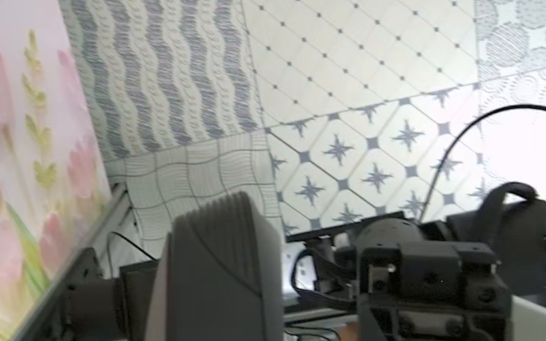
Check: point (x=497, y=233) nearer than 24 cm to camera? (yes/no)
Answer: no
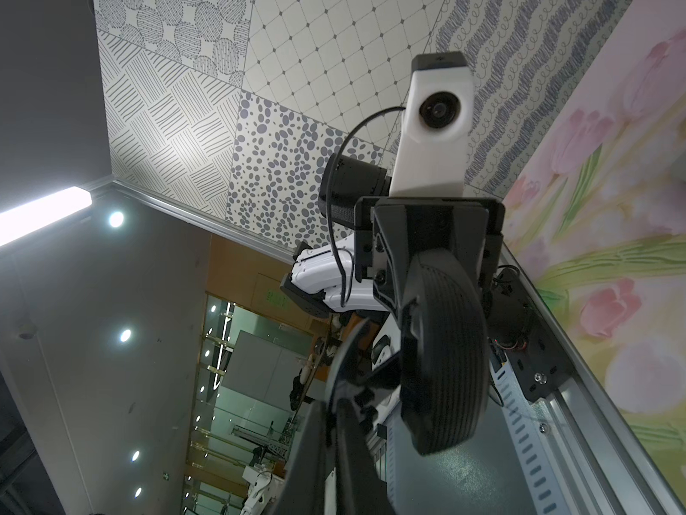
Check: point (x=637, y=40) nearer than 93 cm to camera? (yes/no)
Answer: yes
